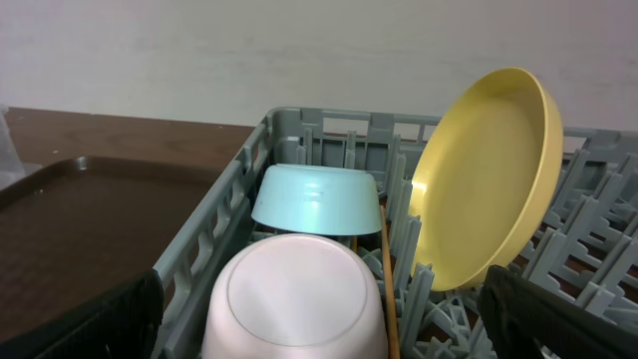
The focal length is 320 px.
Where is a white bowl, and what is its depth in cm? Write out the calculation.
Pixel: (295, 308)
Edge pixels: (211, 296), (379, 296)
Span in pixels = 379 - 211 = 168 px
Real span ≈ 9.5 cm
Distance from the camera = focal length × real span / span in pixels = 320 × 9.5 / 168 = 18.1 cm
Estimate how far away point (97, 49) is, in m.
0.605
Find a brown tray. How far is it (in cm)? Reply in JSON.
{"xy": [96, 212], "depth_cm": 38.5}
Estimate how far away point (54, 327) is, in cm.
6.0
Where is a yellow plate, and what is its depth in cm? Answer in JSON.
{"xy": [488, 169], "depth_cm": 26.5}
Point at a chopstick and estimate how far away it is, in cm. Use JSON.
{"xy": [391, 309], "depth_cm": 26.2}
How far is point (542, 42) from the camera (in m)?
0.502
